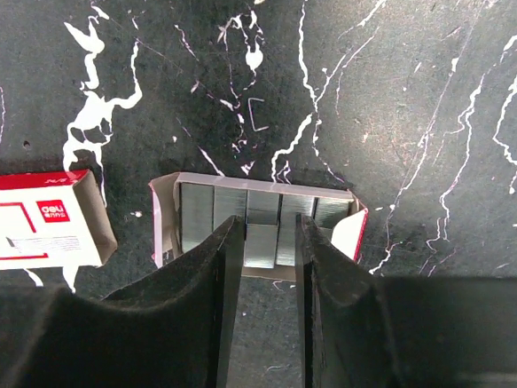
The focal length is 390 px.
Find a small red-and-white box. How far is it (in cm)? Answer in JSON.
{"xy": [27, 219], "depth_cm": 14.4}
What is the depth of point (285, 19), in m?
0.126
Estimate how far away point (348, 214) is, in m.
0.152
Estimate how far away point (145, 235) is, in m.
0.166
